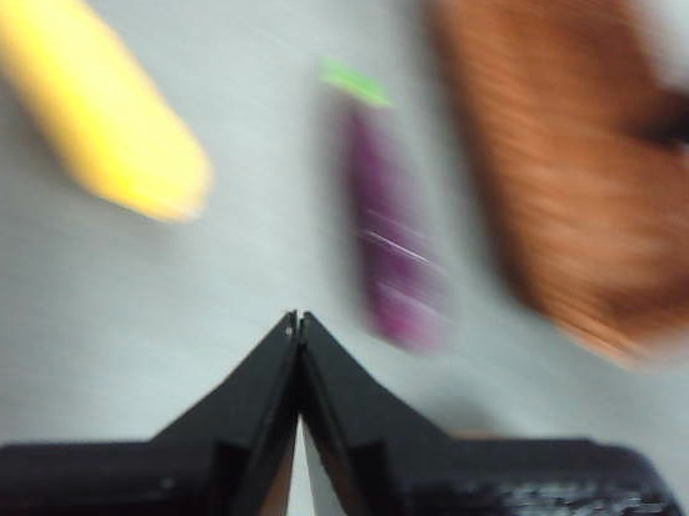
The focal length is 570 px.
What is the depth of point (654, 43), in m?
0.432
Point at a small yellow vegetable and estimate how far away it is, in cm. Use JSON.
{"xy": [93, 100], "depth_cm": 26.2}
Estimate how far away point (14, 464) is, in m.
0.055
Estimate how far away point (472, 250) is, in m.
0.375
